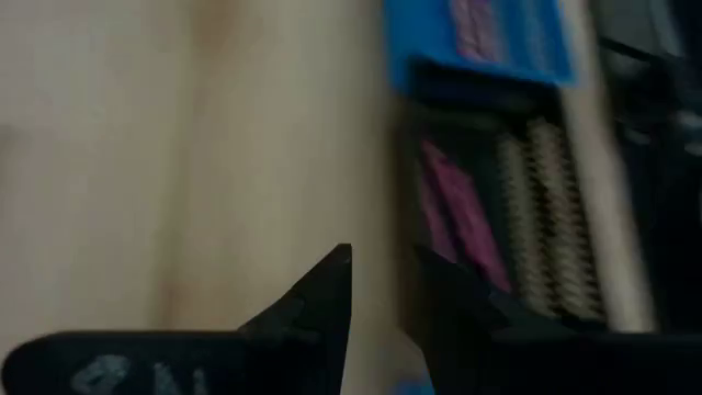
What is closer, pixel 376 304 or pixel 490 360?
pixel 490 360

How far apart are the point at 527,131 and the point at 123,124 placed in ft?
0.796

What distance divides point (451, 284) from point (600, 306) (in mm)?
166

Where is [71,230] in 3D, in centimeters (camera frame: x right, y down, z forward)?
(-13.0, 1.4, 16.2)

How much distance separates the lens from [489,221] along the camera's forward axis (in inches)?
9.44

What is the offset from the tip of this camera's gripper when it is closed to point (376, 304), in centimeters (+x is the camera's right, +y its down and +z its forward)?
(0.3, 4.0, 9.3)

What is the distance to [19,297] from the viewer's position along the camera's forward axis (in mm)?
150

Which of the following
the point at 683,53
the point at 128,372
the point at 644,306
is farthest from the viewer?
the point at 683,53

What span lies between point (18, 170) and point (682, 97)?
0.440m

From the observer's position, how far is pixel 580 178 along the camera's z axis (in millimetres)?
207

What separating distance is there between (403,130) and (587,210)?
0.116 metres

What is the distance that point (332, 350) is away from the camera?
6.5 centimetres

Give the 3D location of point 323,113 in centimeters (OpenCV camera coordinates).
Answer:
(-1.9, -5.4, 22.1)

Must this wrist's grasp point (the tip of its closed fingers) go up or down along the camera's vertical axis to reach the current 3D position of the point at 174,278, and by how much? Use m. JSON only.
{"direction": "down", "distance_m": 0.019}

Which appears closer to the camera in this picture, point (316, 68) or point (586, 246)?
point (586, 246)

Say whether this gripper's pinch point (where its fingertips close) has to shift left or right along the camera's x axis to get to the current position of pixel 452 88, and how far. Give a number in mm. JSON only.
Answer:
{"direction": "right", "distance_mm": 47}

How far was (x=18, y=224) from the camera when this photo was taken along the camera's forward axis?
0.156 meters

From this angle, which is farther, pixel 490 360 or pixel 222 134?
pixel 222 134

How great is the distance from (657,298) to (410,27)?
0.285 meters

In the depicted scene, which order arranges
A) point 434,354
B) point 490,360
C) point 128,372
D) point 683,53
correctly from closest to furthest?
point 128,372 → point 490,360 → point 434,354 → point 683,53

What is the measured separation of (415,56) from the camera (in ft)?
0.606

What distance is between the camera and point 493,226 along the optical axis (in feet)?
0.784

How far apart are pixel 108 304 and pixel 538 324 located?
0.578 feet

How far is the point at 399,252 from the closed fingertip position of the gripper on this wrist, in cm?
10.8

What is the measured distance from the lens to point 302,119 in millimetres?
215

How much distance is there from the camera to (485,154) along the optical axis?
253mm

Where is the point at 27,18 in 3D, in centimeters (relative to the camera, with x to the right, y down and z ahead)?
(-16.4, -9.2, 17.8)
